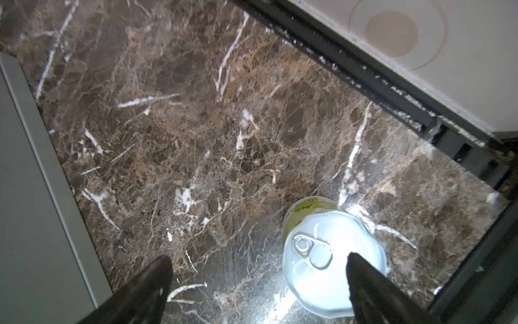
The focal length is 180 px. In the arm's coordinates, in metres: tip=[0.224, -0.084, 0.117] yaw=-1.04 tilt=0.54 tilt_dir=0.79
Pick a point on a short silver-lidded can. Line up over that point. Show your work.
Short silver-lidded can: at (322, 233)
Spot straight below the gripper: (272, 214)
Gap right in the picture ≈ 0.042 m
Gap up in the picture ≈ 0.001 m
Picture right, in the arm's axes = (cos(yaw), sin(yaw)) = (cos(-1.04), sin(-1.04)) = (0.506, -0.862)
Picture up, in the arm's axes = (-sin(yaw), cos(yaw)) = (0.862, 0.506)
Move = gap right × picture right + gap up × picture up = 0.042 × (0.506, -0.862) + 0.001 × (0.862, 0.506) = (0.022, -0.036) m
Target = tip + move = (0.224, -0.084) + (0.022, -0.036) = (0.246, -0.120) m
Length of the move = √(0.022² + (-0.036)²) = 0.042 m
Lined up before moving (within 0.02 m)? 0.042 ≥ 0.02, so no
